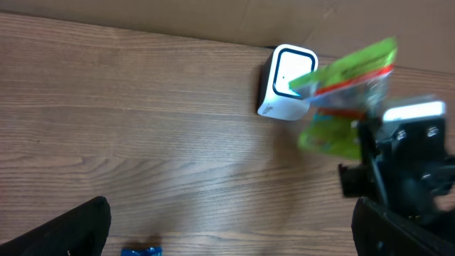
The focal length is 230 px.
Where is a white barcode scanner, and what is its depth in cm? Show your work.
Position in the image: (291, 62)
Edge pixels: (279, 119), (294, 46)
Apparent size = sqrt((294 - 279)^2 + (119 - 46)^2) = 75 px
Real size ≈ 13.9 cm
Distance from the camera = focal length * real size / apparent size = 230 * 13.9 / 75 = 42.6 cm
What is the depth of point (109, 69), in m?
0.428
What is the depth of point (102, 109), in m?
0.408
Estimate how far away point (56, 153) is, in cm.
37.6
